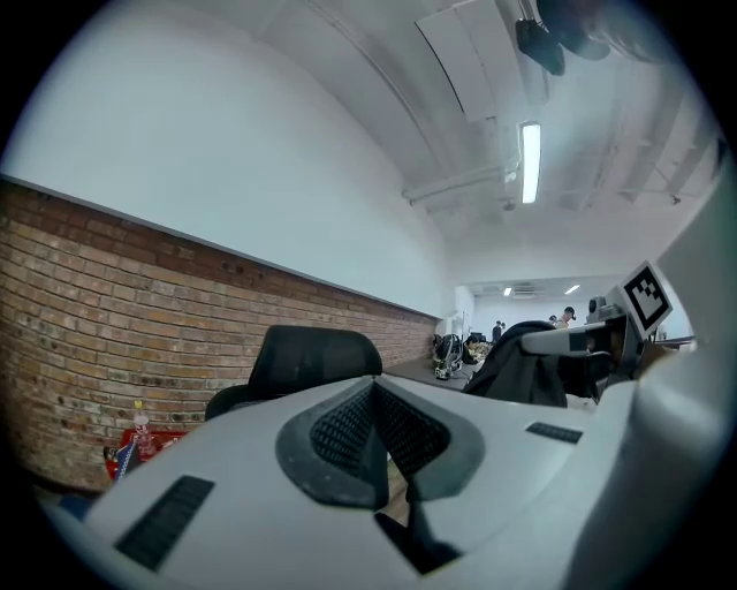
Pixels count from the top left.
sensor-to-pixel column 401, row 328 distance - 6.5 feet
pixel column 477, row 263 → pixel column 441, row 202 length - 4.3 feet
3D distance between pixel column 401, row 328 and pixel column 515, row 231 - 9.0 feet
